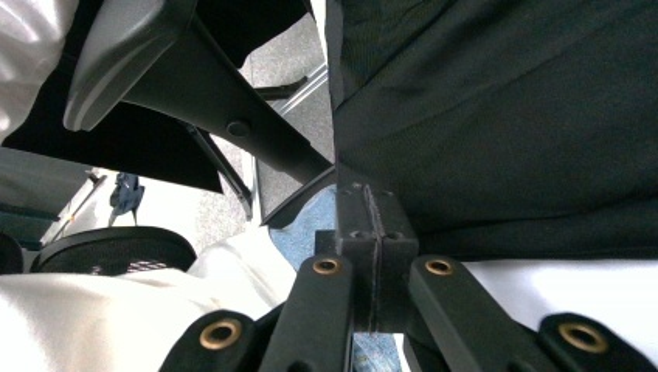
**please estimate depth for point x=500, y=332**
Approx. 5 cm.

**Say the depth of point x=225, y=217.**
Approx. 143 cm.

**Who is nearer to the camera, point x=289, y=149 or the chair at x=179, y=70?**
The chair at x=179, y=70.

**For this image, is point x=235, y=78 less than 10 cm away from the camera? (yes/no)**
No.

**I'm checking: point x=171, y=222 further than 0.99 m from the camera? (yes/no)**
Yes.

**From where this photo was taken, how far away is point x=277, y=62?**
Approx. 132 cm.

